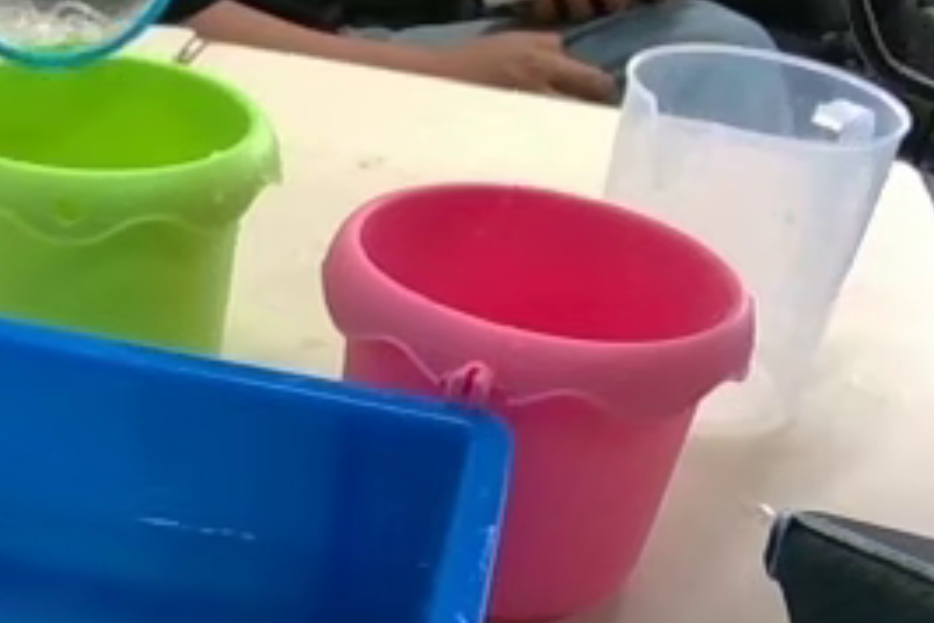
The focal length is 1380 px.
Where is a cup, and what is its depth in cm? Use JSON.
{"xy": [760, 155], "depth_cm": 39.5}
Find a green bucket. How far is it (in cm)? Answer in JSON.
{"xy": [92, 190], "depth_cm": 36.1}
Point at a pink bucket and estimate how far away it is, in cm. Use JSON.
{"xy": [512, 271], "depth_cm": 41.3}
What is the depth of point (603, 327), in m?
0.41
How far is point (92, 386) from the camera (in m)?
0.32
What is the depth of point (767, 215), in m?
0.41
